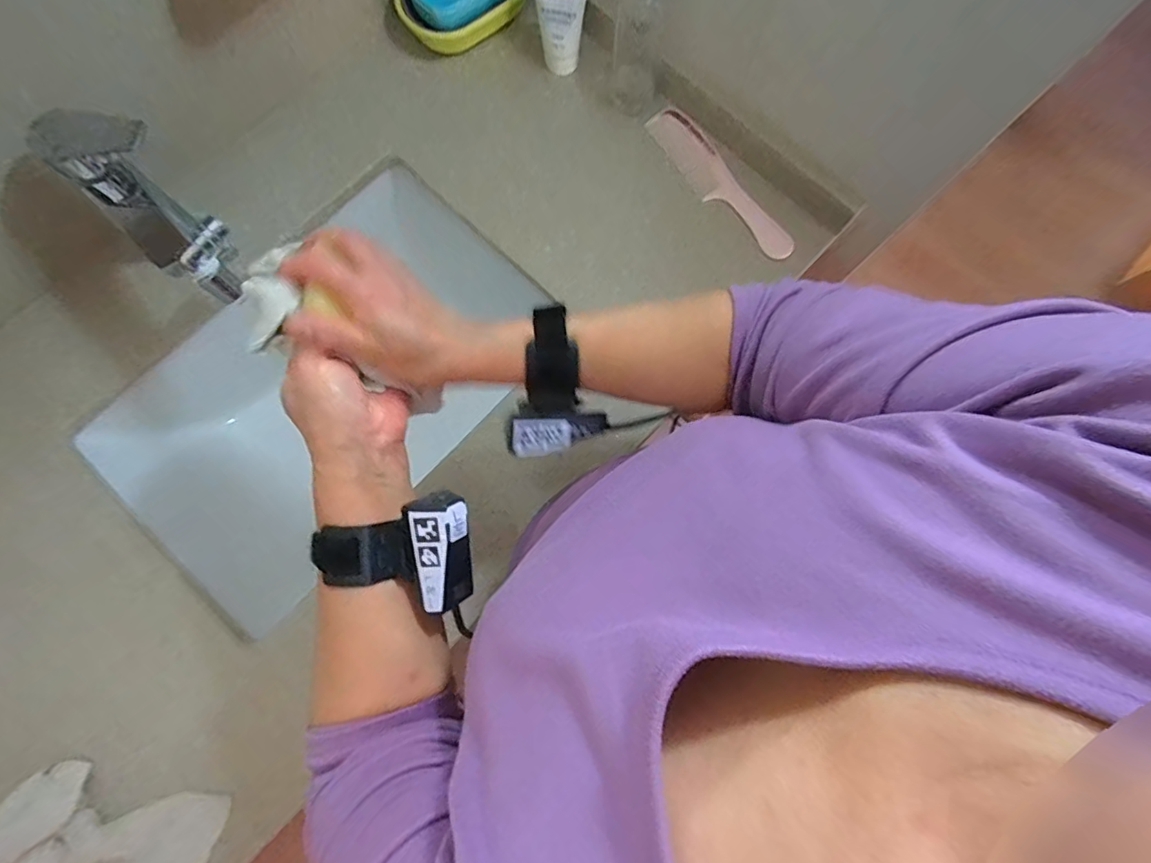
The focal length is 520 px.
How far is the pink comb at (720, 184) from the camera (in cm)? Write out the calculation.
Edges: (657, 112), (781, 261)
True size ≈ 21.3 cm
Size in the image = √((781 − 657)² + (261 − 112)²) = 194 px
Distance from the camera = focal length × true size / size in the image = 520 × 21.3 / 194 = 57.1 cm
